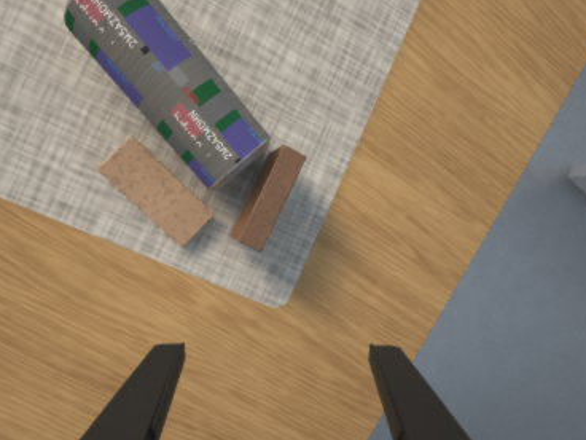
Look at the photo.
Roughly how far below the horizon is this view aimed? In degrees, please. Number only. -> 75
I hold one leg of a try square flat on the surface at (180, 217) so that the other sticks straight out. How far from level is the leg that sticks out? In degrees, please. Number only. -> 90
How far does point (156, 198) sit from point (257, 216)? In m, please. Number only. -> 0.074
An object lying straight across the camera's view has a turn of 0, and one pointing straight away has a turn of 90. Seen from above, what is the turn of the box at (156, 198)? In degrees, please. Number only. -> 45
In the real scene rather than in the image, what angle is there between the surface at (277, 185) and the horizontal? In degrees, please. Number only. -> 1
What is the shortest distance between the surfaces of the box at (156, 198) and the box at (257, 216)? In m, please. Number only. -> 0.016
